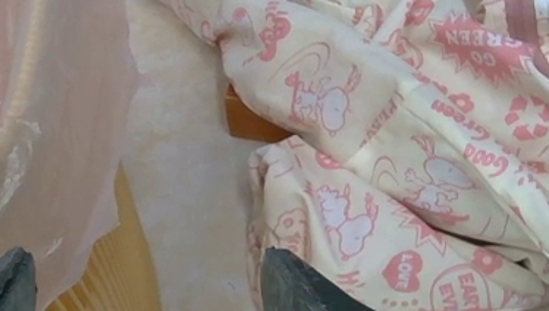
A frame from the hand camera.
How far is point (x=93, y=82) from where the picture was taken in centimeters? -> The depth is 19.7 centimeters.
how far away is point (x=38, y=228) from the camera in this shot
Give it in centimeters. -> Its depth is about 16.1 centimeters.
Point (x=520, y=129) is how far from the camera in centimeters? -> Maybe 41.0 centimeters.
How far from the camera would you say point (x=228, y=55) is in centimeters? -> 49.2 centimeters or so.
